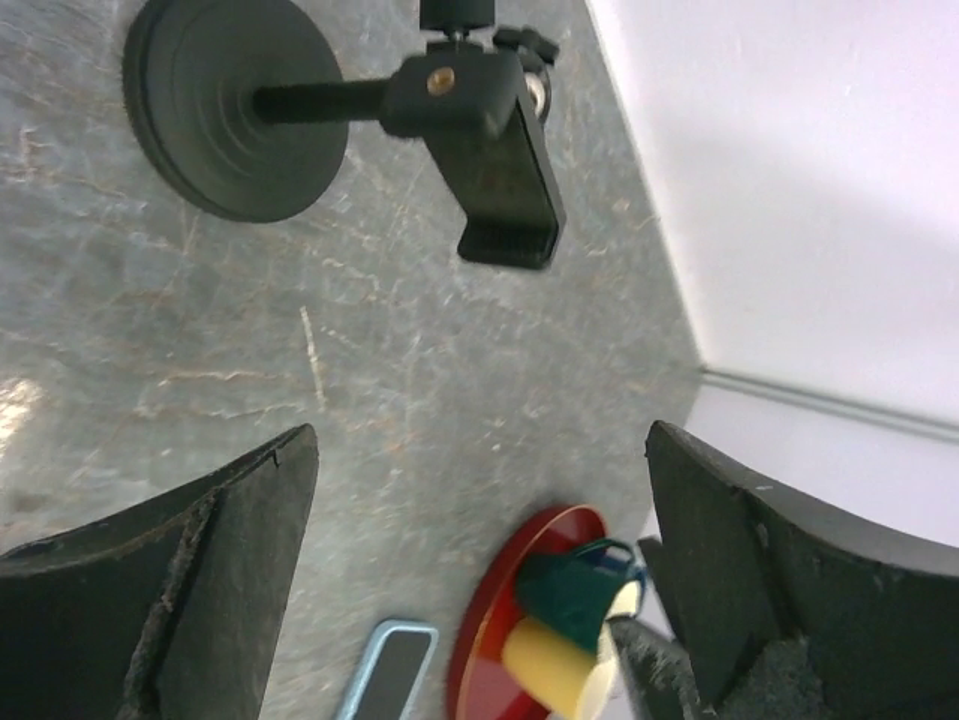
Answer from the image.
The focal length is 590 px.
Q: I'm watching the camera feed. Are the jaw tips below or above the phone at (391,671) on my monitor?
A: Above.
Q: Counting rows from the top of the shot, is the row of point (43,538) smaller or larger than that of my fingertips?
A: Larger.
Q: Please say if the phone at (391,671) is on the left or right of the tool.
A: Left.
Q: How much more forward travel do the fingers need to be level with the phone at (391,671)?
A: 29 mm.
